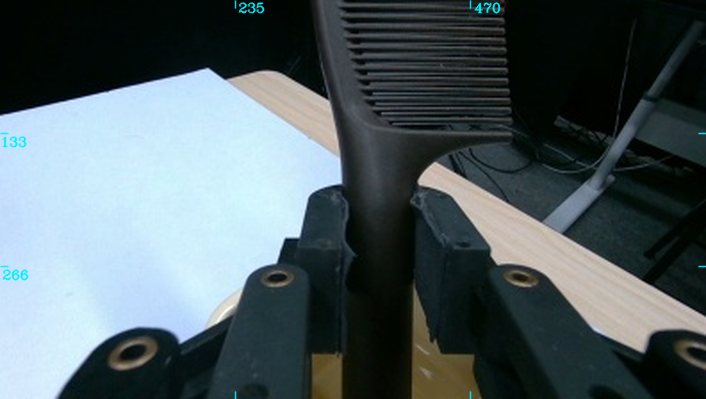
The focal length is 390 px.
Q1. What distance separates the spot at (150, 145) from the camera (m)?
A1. The camera is separated from the spot at (150, 145) by 0.349 m.

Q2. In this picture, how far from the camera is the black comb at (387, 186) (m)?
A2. The black comb at (387, 186) sits 0.093 m from the camera.

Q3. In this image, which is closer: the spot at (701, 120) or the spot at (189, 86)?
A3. In the comparison between the spot at (701, 120) and the spot at (189, 86), the closer to the camera is the spot at (189, 86).

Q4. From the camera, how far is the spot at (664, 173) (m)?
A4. The distance from the camera to the spot at (664, 173) is 1.603 m.

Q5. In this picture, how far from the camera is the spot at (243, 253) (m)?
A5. The scene depth at the spot at (243, 253) is 0.265 m.

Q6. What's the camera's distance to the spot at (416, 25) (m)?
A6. The distance from the camera to the spot at (416, 25) is 0.094 m.

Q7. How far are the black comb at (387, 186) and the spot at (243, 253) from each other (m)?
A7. The distance from the black comb at (387, 186) to the spot at (243, 253) is 0.195 m.

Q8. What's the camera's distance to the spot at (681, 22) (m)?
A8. The distance between the lens and the spot at (681, 22) is 1.189 m.

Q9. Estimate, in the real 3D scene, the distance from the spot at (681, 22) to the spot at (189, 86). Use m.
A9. Straight-line distance, the spot at (681, 22) to the spot at (189, 86): 1.464 m.

